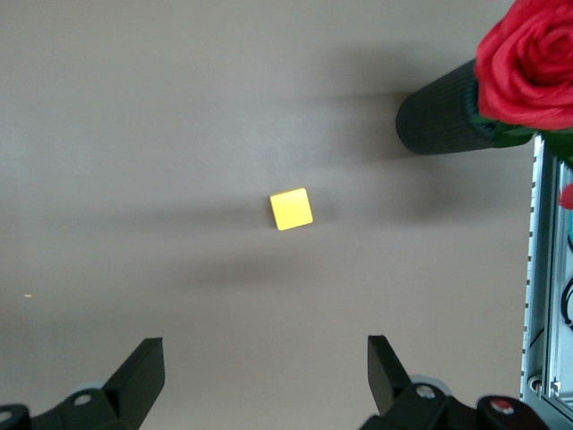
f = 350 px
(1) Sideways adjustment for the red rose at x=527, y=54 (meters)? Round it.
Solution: That's 0.19 meters right.
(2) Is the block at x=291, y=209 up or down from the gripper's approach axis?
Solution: The gripper should go up.
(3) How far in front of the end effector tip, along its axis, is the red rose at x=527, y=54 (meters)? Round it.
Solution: It's 0.11 meters.
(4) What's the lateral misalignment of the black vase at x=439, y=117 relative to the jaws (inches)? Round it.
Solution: It's 7 inches right.
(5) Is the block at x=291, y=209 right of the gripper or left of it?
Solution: My answer: right.
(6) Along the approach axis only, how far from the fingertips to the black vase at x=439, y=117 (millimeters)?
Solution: 245 millimeters forward.
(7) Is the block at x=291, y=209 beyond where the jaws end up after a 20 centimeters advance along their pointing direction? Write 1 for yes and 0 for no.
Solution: 1
